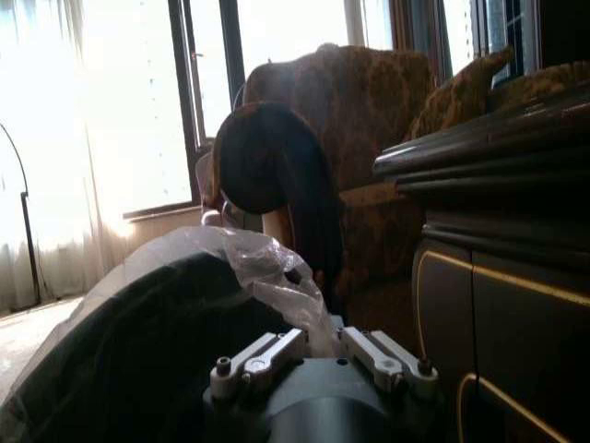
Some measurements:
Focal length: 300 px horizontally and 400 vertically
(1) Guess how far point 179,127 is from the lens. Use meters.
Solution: Around 3.24 m.
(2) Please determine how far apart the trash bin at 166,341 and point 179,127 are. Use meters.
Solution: Around 3.36 m.
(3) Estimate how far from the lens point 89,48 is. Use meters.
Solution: Around 2.87 m.
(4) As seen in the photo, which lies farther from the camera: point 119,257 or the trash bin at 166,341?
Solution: Point 119,257.
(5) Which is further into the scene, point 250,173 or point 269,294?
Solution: Point 250,173.
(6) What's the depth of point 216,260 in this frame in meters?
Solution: Around 0.24 m.
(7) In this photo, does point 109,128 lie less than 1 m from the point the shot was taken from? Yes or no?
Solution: No.
